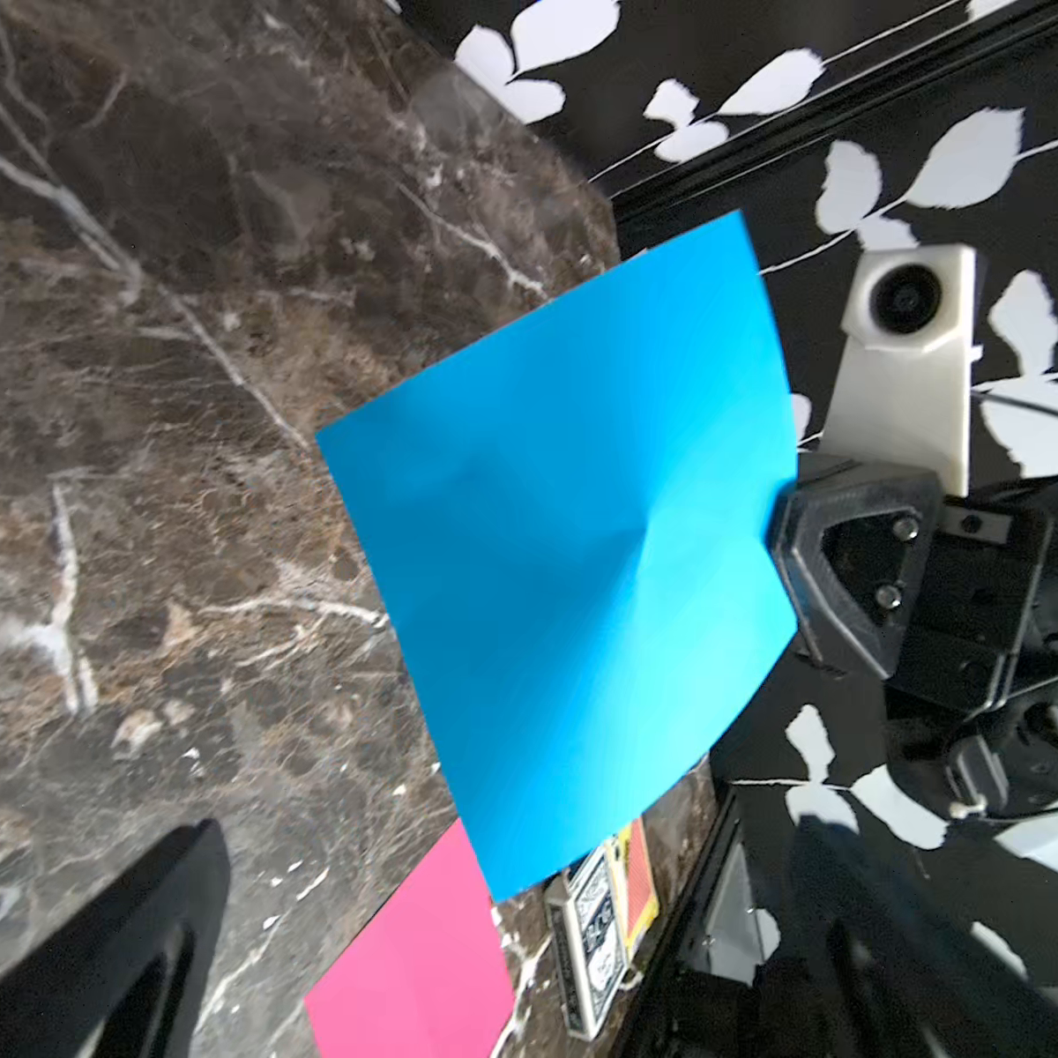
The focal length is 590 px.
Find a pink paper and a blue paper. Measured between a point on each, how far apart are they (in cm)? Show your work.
Pink paper: at (417, 994), depth ~ 29.2 cm
Blue paper: at (564, 479), depth ~ 11.9 cm
Gap across the image ~ 23.5 cm
Depth gap = 29.2 - 11.9 = 17.3 cm
Total distance = sqrt(gap across the image**2 + depth gap**2) = sqrt(23.5**2 + 17.3**2) = 29.2 cm
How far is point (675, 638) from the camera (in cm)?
13.5
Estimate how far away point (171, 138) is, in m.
0.249
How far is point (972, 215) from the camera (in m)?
0.609
